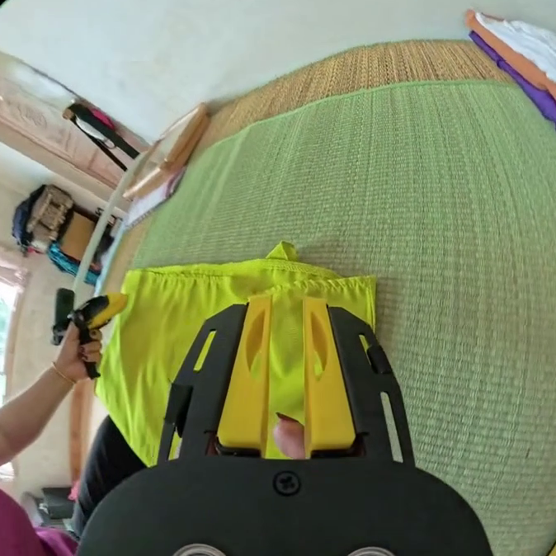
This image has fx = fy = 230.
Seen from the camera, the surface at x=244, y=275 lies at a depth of 38 centimeters.
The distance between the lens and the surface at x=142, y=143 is 117 centimeters.
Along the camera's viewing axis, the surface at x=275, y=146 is 52 centimeters out.
